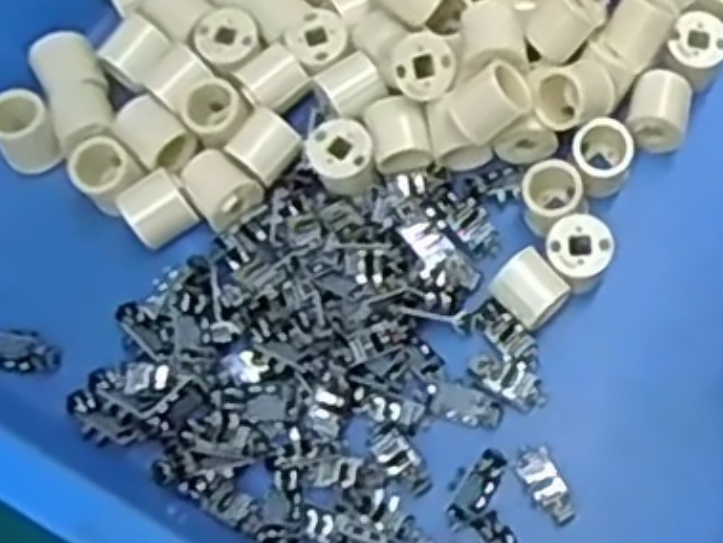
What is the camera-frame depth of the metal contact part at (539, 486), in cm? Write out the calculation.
Edge pixels: (523, 449), (566, 524)
Actual span across the view ≈ 2.6 cm
Span in the image = √((566 − 523)² + (524 − 449)²) = 86 px
Focal length ≈ 1120 px
Distance from the camera = focal length × actual span ÷ span in the image = 1120 × 2.6 ÷ 86 = 33.9 cm
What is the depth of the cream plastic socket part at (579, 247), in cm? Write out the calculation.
Edge pixels: (555, 222), (605, 273)
Actual span across the view ≈ 2.2 cm
Span in the image = √((605 − 555)² + (273 − 222)²) = 71 px
Distance from the camera = focal length × actual span ÷ span in the image = 1120 × 2.2 ÷ 71 = 34.7 cm
